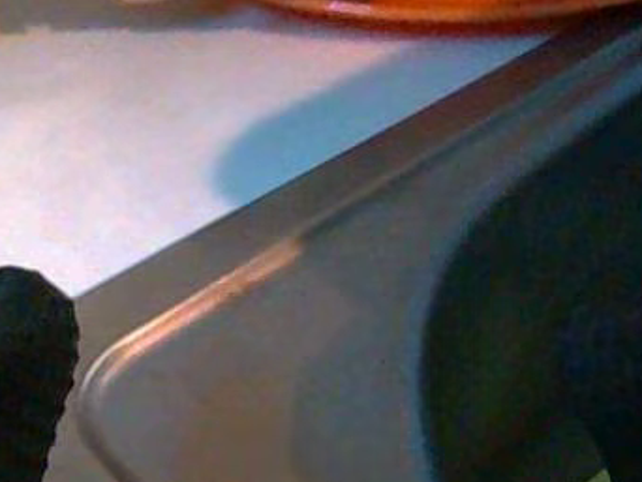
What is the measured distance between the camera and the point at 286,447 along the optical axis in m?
0.128

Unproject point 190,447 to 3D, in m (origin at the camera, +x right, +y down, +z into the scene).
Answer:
(-0.023, 0.036, 0.128)

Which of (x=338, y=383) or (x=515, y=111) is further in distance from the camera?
(x=515, y=111)

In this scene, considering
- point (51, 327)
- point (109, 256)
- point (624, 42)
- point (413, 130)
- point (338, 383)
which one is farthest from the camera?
point (624, 42)

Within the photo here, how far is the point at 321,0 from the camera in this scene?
251mm

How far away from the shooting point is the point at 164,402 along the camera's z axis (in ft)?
0.443

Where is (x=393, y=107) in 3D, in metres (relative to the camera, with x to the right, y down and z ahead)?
(0.020, -0.038, 0.217)

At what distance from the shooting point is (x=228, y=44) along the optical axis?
0.254 meters

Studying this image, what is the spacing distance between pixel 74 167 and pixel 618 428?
0.158 meters

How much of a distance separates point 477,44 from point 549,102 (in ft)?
0.125

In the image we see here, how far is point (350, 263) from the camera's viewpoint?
0.165 m

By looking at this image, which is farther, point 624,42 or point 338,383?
point 624,42

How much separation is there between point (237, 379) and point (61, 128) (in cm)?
11.6

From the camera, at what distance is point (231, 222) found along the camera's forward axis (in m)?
0.174

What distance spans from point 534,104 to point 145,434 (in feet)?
0.475

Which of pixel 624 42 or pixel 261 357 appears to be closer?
pixel 261 357

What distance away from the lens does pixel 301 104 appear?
0.728ft

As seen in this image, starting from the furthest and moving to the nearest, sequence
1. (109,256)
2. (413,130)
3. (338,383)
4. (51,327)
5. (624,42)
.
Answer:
1. (624,42)
2. (413,130)
3. (109,256)
4. (338,383)
5. (51,327)

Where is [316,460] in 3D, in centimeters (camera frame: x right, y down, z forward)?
(-0.1, 3.7, 12.7)

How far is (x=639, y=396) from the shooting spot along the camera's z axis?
0.281ft

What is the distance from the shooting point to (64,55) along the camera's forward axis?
25.4cm

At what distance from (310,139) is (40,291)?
0.407ft

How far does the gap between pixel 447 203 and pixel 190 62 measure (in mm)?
108
